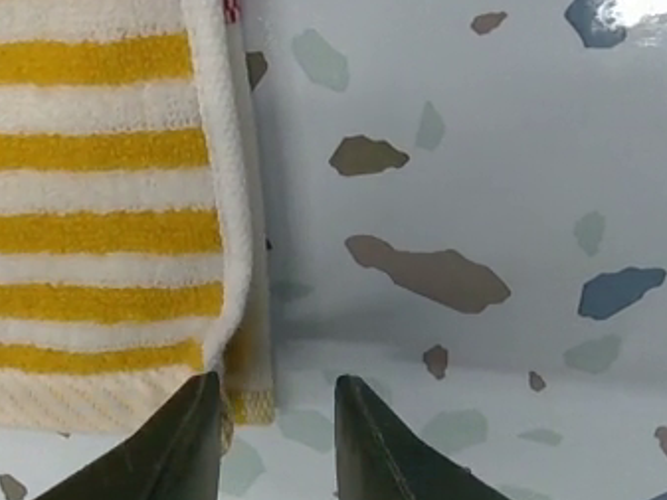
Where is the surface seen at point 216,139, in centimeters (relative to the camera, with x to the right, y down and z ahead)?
(-2.0, -1.9, 13.2)

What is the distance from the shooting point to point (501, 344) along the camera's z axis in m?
0.153

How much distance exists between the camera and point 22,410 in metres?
0.175

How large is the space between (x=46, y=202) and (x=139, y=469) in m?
0.070

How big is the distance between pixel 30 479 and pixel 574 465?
0.457ft

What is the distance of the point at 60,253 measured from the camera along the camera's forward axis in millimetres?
151

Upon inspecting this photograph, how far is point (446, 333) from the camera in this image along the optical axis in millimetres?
154

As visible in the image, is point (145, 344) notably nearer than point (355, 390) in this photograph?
No

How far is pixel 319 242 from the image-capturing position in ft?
0.488

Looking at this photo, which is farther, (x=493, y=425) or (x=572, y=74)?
(x=493, y=425)

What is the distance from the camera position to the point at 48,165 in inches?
5.53

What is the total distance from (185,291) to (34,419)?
58 millimetres

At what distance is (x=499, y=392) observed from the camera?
0.524ft

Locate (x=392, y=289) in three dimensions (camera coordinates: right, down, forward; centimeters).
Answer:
(1.1, 0.8, 15.1)

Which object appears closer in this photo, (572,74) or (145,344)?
(572,74)

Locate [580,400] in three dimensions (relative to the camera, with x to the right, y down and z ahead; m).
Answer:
(0.049, 0.030, 0.157)

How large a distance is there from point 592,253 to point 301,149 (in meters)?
0.054

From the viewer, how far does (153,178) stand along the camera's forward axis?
0.456 feet

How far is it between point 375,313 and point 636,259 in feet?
0.159

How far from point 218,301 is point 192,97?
0.134 ft

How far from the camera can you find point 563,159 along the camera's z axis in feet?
0.434
